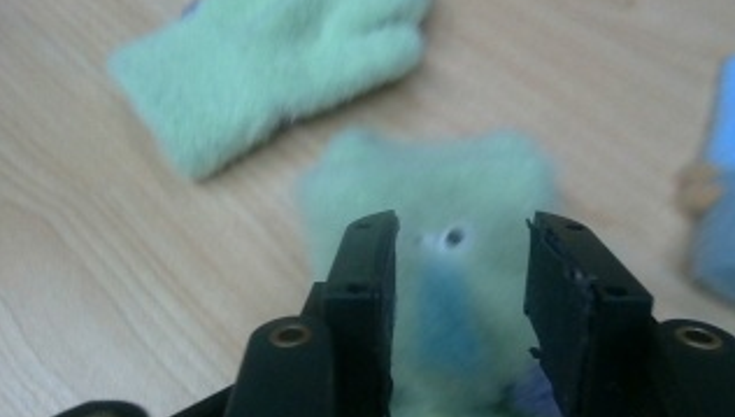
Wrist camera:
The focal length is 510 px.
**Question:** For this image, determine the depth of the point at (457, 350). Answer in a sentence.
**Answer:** Relative to the camera, the point at (457, 350) sits at a depth of 0.098 meters.

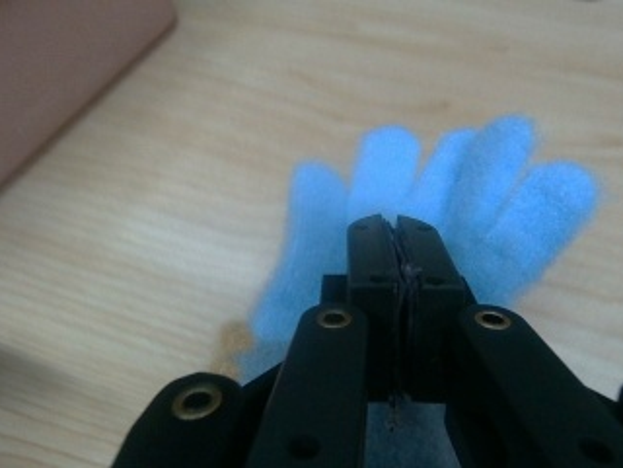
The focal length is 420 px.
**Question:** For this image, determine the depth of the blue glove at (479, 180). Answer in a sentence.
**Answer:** Relative to the camera, the blue glove at (479, 180) sits at a depth of 0.198 meters.

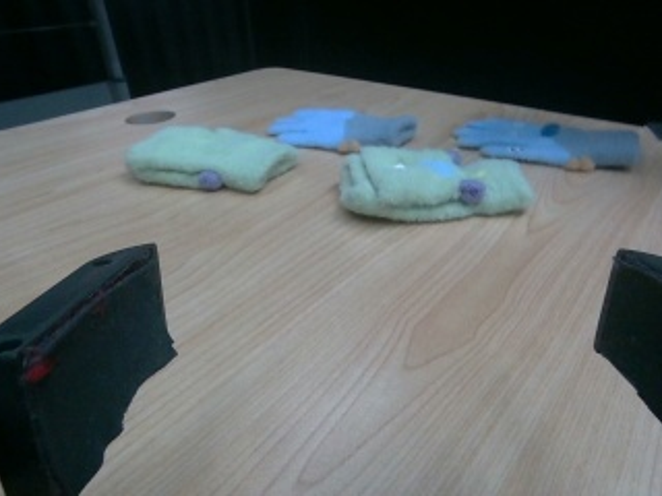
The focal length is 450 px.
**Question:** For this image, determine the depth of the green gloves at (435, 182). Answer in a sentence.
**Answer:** Relative to the camera, the green gloves at (435, 182) sits at a depth of 0.260 meters.

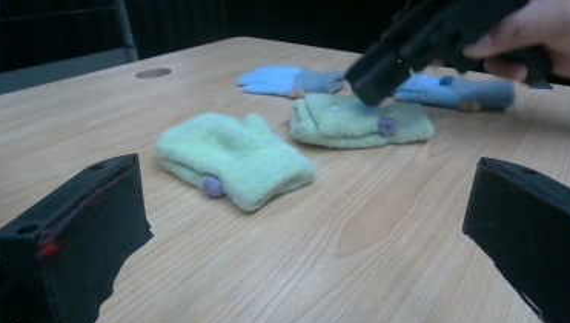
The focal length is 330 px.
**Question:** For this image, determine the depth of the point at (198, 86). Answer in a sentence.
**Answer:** Relative to the camera, the point at (198, 86) sits at a depth of 0.413 meters.

